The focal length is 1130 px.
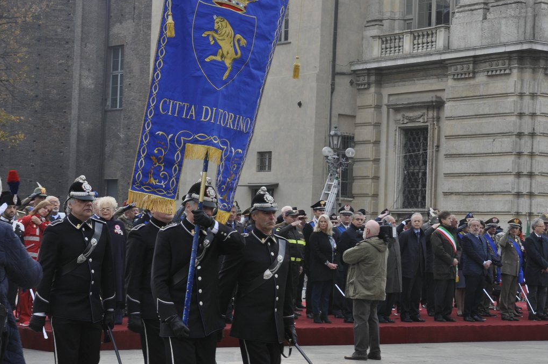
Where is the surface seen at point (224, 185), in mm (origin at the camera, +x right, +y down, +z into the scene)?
(-501, 33, 11495)

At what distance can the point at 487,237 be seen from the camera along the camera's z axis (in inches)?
879

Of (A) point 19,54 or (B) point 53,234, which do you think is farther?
(A) point 19,54

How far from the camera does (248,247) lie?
361 inches

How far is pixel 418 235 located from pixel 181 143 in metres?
10.6

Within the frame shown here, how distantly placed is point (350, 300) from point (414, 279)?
126 centimetres

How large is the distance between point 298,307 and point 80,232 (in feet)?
37.7

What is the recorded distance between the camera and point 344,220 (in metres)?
20.5

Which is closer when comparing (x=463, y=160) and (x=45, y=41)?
(x=463, y=160)

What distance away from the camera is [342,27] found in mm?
34217

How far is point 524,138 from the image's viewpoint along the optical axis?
2956 cm

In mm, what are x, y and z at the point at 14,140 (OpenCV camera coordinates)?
(-9933, -1602, 43536)

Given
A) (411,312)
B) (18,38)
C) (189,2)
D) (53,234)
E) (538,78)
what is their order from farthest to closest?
1. (18,38)
2. (538,78)
3. (411,312)
4. (189,2)
5. (53,234)

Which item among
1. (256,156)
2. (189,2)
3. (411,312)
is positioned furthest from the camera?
(256,156)

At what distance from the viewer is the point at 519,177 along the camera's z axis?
29535 millimetres

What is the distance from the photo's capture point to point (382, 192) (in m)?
33.9

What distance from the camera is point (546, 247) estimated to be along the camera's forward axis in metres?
22.4

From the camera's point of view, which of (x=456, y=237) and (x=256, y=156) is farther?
(x=256, y=156)

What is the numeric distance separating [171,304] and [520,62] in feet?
73.9

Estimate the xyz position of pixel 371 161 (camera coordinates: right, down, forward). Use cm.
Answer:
(294, -62, 3412)

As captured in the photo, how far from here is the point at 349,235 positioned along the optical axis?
1969 centimetres

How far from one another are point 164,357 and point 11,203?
19.2 feet

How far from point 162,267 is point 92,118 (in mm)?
39414
